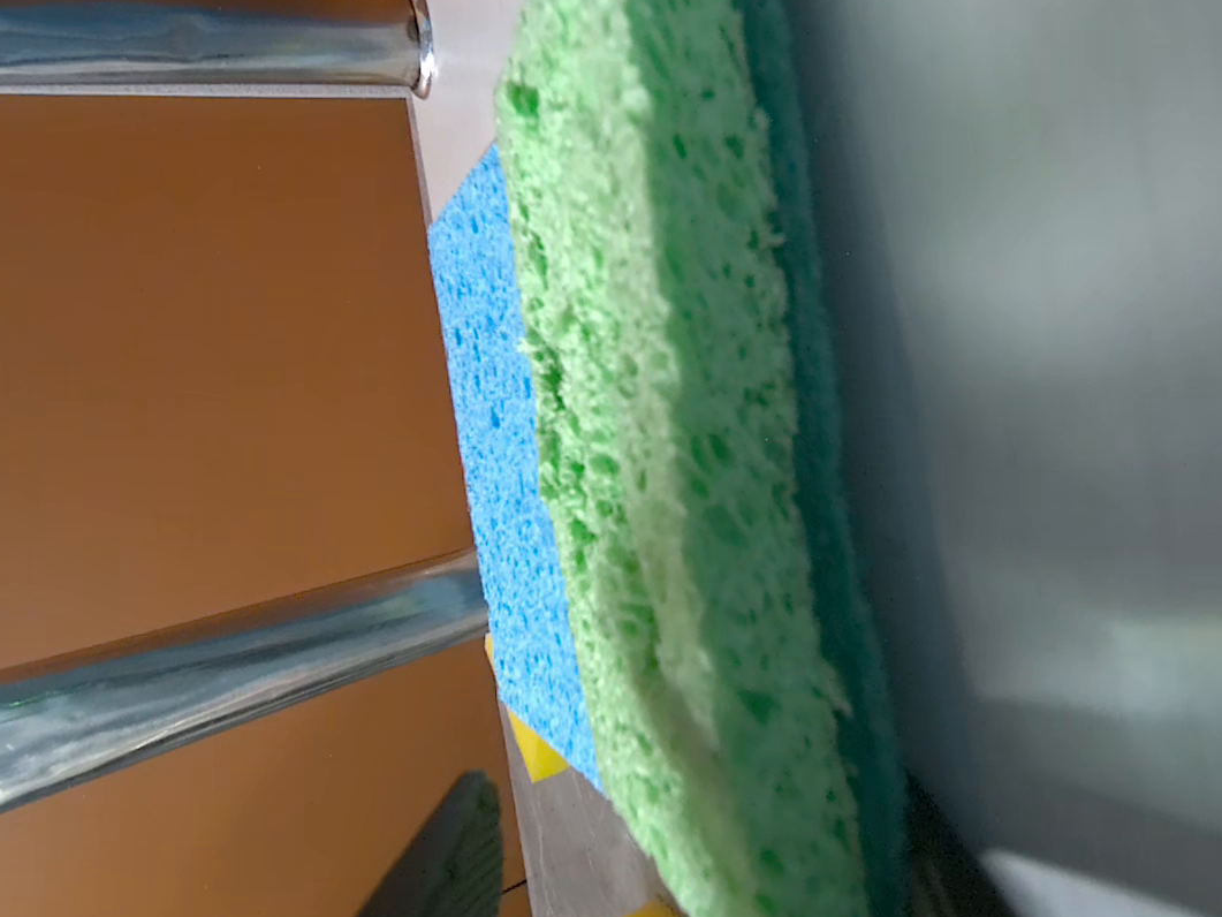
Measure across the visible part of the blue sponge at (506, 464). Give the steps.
Real size ≈ 12.1 cm
Endpoints: (462, 185), (550, 743)
Size in the image = √((550 - 462)² + (743 - 185)²) = 565 px
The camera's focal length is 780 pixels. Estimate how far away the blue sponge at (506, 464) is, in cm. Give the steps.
Distance from the camera = focal length · real size / size in the image = 780 · 12.1 / 565 = 16.7 cm
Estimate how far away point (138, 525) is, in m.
0.516
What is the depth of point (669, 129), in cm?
7.6
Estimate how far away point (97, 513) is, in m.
0.505
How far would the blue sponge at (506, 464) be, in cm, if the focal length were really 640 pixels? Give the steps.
Distance from the camera = focal length · real size / size in the image = 640 · 12.1 / 565 = 13.7 cm
